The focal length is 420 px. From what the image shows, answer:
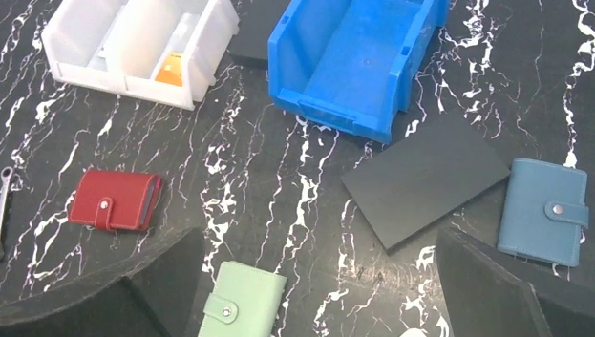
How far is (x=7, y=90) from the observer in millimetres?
695

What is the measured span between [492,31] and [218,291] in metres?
0.470

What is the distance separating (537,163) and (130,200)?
482mm

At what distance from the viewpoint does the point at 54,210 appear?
0.581 meters

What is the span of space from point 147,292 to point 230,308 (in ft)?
1.196

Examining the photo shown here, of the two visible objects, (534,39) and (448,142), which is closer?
(448,142)

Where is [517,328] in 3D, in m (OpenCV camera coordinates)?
(0.046, 0.034, 0.083)

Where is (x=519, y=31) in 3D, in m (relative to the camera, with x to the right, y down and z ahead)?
(0.285, -0.176, 0.518)

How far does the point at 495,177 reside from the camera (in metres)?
0.429

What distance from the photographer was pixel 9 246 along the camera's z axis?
1.892ft

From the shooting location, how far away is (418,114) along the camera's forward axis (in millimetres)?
506

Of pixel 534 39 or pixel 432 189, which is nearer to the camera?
pixel 432 189

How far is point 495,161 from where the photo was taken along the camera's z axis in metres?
0.436

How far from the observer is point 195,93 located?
21.99 inches

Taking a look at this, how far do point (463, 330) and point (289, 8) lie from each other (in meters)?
0.425

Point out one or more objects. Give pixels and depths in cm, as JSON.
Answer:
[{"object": "blue wallet", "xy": [543, 210], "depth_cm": 40.9}]

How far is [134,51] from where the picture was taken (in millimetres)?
592

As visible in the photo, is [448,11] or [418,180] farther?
[448,11]
